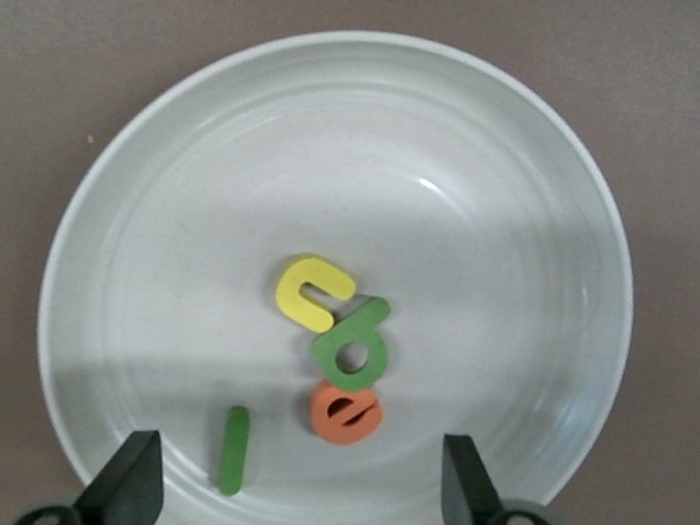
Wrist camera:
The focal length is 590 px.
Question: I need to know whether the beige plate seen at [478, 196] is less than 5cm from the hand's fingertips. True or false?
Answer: false

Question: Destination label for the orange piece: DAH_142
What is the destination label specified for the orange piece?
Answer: DAH_142

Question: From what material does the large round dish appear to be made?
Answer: Possibly plastic or ceramic.

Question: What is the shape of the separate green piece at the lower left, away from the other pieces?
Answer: It is a straight, narrow bar with rounded ends.

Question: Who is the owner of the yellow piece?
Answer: The photo cannot show that.

